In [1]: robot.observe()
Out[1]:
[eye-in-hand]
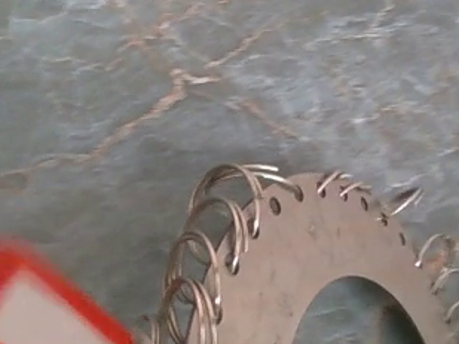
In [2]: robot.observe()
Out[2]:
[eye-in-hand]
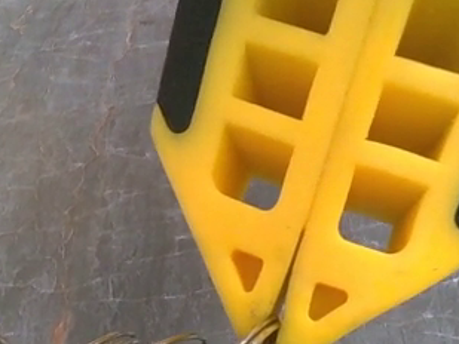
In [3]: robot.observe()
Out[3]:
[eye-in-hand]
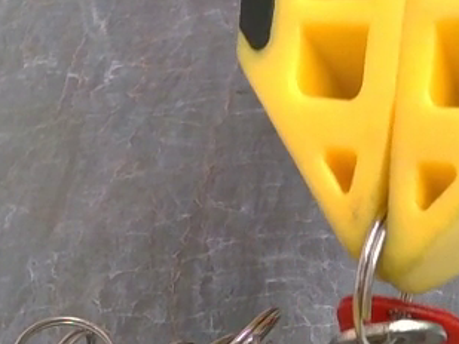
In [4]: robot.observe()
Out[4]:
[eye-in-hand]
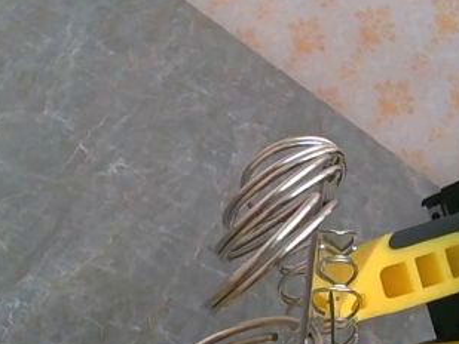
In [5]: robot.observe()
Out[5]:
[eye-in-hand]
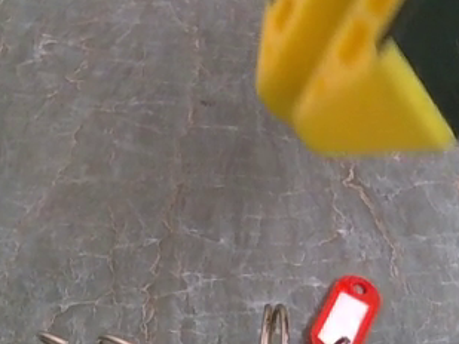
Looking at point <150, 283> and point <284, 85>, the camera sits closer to point <284, 85>.
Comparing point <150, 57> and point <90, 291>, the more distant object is point <150, 57>.
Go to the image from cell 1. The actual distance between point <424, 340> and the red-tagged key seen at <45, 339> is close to 11.2cm.
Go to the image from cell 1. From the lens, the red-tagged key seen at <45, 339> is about 11.7cm away.
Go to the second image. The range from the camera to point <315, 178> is 7.9cm.
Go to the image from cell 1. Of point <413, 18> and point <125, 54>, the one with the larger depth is point <413, 18>.
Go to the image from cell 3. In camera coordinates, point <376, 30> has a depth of 7.8cm.
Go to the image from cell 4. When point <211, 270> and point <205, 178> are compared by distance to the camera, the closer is point <211, 270>.
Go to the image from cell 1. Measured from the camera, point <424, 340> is 17.1cm away.
